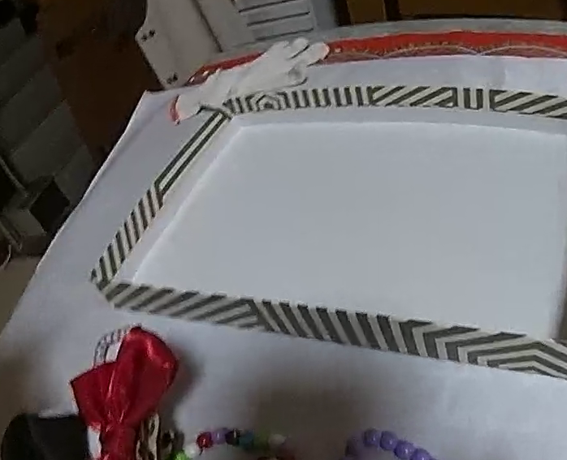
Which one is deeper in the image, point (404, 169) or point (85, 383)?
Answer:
point (404, 169)
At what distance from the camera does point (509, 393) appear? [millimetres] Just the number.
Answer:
220
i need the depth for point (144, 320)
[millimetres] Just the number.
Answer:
350
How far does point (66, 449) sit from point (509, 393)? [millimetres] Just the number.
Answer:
240
